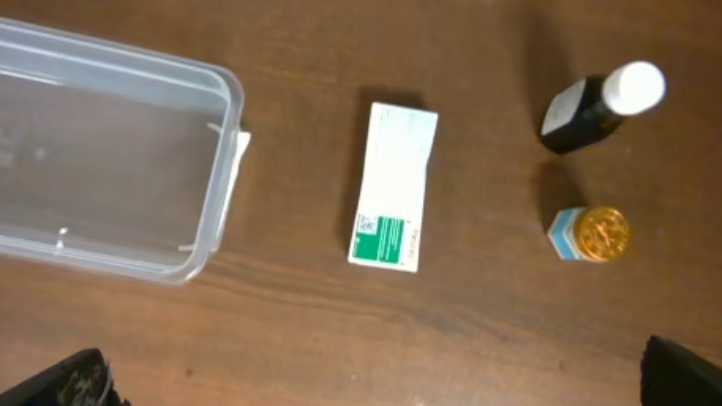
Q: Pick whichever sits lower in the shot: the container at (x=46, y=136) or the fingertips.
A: The fingertips.
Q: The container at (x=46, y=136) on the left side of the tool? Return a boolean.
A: True
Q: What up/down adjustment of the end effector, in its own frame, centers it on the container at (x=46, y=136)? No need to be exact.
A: Down by 6 cm.
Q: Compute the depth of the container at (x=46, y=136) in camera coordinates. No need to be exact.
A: 39 cm.
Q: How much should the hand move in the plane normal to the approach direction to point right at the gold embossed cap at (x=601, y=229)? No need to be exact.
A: Right by 17 cm; down by 11 cm.
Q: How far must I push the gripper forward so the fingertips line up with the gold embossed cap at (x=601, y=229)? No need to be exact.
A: 25 cm.
